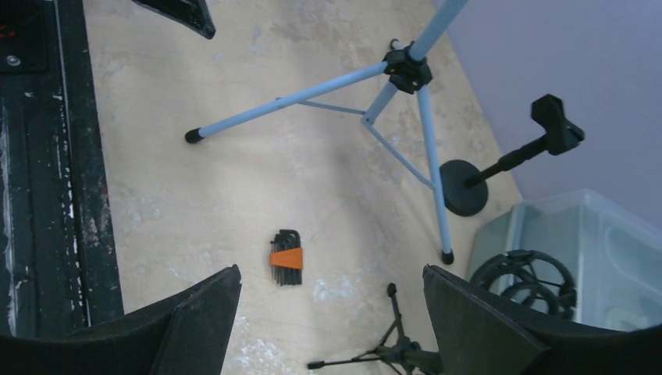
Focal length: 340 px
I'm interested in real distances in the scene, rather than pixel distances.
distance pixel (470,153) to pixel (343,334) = 43 cm
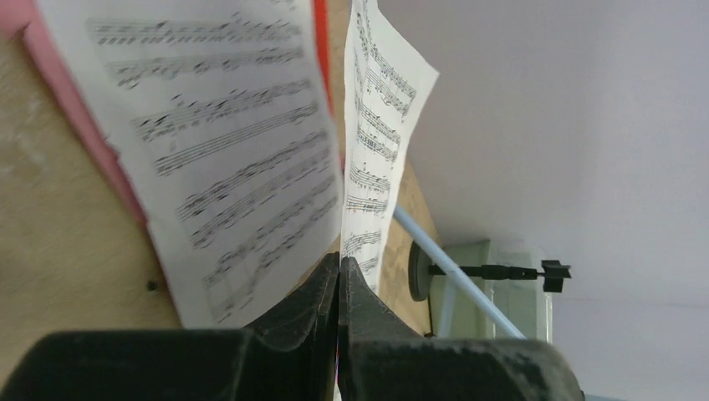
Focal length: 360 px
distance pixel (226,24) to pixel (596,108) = 47 cm
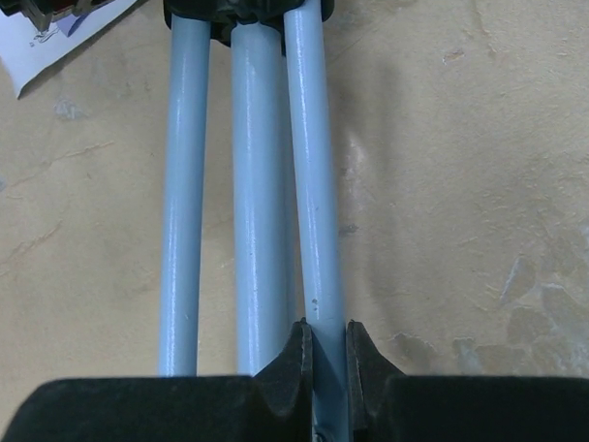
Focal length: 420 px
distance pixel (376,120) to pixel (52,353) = 23 cm
